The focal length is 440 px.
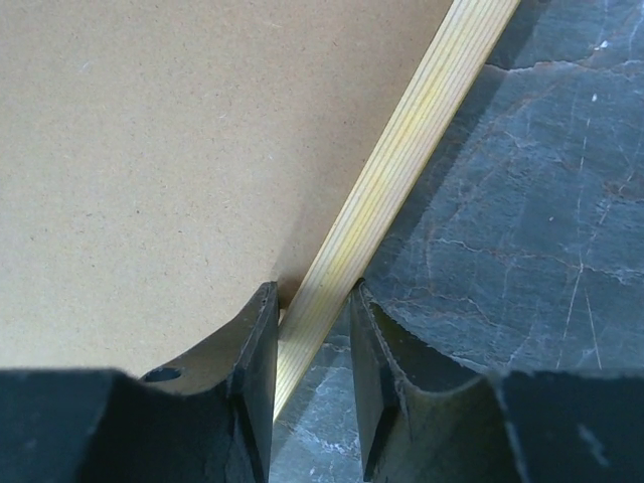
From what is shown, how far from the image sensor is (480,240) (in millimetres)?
142

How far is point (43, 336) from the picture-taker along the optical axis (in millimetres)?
190

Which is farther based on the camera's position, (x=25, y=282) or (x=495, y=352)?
(x=25, y=282)

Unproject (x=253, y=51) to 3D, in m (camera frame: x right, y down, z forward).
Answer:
(-0.024, -0.065, 0.148)

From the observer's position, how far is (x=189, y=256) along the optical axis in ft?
0.549

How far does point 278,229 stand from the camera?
0.517 feet

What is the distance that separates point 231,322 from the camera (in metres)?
0.105

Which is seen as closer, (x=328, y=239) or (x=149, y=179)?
(x=328, y=239)

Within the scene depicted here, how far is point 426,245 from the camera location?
0.147 m

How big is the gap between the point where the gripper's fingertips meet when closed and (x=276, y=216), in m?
0.031

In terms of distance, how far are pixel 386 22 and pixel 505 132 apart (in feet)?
0.167

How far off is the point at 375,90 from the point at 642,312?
0.109 metres

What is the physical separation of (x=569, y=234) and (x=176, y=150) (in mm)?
137

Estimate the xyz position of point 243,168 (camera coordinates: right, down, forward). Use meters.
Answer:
(-0.028, -0.026, 0.156)

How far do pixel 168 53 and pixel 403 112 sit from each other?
8.7 centimetres

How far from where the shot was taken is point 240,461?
0.070 meters

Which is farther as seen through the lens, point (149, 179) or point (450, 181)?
point (149, 179)

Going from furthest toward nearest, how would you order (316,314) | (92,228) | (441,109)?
(92,228)
(316,314)
(441,109)

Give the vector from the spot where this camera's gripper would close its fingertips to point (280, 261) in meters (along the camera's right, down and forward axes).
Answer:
(-0.013, -0.010, 0.010)

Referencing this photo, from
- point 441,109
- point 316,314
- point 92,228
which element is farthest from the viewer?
point 92,228

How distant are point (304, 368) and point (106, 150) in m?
0.112

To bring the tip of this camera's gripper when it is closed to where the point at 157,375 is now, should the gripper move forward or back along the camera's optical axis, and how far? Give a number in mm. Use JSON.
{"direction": "back", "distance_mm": 78}

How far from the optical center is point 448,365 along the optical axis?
0.259 feet

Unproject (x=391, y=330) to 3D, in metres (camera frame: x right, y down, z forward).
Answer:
(0.016, 0.020, 0.099)

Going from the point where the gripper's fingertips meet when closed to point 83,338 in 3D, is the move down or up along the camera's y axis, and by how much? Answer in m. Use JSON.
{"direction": "down", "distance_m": 0.025}

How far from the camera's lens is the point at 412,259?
0.488 ft

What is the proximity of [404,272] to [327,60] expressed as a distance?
0.075m
